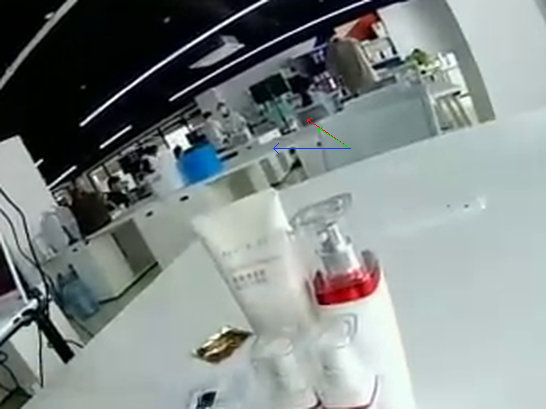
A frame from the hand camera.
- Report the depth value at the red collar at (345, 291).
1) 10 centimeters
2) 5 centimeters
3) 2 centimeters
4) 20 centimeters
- 4
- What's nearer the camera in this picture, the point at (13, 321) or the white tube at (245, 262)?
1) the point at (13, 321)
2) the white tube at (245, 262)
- 2
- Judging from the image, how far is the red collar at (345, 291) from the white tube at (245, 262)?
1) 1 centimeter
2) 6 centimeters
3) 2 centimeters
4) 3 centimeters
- 2
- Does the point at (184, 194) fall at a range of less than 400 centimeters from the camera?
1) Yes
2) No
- 1
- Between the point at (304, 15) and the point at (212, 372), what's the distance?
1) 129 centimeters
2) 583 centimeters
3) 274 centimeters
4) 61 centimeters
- 2
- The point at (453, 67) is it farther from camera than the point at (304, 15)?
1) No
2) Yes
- 1
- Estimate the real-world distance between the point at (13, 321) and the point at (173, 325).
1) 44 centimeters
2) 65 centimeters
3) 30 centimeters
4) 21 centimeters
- 3
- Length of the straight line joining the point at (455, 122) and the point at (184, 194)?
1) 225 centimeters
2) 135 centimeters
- 1
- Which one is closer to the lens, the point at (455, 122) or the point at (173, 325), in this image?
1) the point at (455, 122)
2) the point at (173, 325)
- 2
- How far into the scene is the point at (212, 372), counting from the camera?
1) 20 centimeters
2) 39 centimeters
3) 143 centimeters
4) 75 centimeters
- 2
